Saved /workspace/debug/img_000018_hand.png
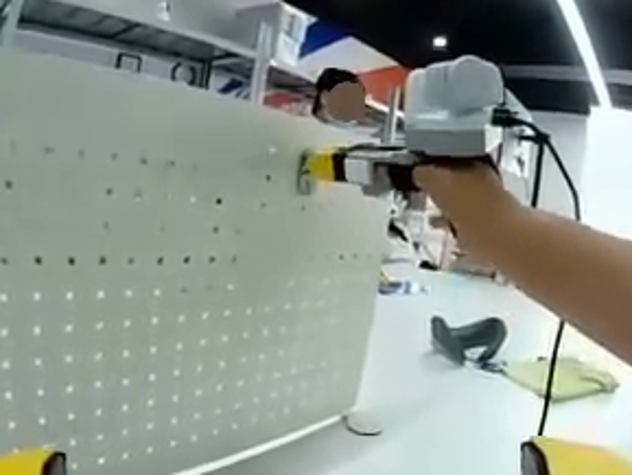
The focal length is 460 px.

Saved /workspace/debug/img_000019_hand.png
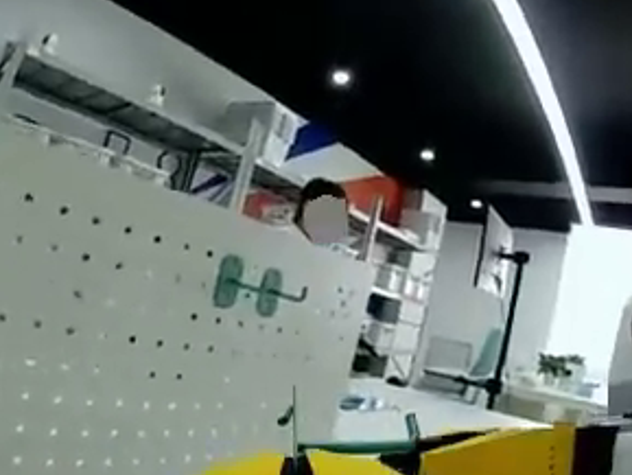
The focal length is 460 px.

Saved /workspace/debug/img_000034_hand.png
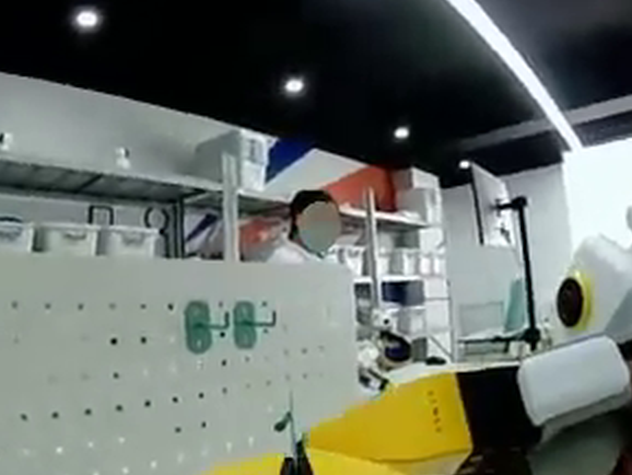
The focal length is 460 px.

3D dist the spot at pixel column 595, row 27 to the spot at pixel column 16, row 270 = 4.04 m
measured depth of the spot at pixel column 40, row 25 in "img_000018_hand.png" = 2.03 m
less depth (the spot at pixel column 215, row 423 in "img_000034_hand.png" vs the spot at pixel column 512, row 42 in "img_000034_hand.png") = the spot at pixel column 215, row 423 in "img_000034_hand.png"
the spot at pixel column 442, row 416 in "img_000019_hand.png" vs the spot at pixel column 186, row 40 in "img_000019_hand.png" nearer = the spot at pixel column 442, row 416 in "img_000019_hand.png"
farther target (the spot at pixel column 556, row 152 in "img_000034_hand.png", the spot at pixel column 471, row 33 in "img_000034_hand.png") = the spot at pixel column 556, row 152 in "img_000034_hand.png"
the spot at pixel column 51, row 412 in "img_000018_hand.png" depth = 0.30 m
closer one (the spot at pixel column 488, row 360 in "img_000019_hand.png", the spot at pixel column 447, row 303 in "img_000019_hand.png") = the spot at pixel column 488, row 360 in "img_000019_hand.png"
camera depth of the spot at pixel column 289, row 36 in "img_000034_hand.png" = 3.09 m
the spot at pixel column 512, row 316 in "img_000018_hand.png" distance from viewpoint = 1.38 m
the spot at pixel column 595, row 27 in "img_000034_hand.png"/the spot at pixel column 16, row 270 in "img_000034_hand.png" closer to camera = the spot at pixel column 16, row 270 in "img_000034_hand.png"
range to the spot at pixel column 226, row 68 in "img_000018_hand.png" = 3.14 m
